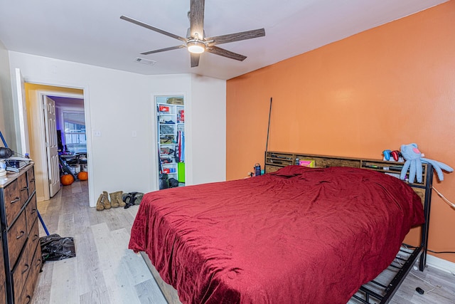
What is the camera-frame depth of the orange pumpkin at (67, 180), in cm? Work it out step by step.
Opposite edges: (60, 179), (74, 179)
Real size across the line of sight ≈ 33.3 cm
Size in the image = 74 - 60 = 14 px
Focal length ≈ 210 px
Distance from the camera = focal length * real size / size in the image = 210 * 33.3 / 14 = 499.5 cm
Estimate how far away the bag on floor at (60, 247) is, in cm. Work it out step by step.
Opposite edges: (40, 247), (75, 247)
Real size across the line of sight ≈ 36.2 cm
Size in the image = 75 - 40 = 35 px
Distance from the camera = focal length * real size / size in the image = 210 * 36.2 / 35 = 217.2 cm
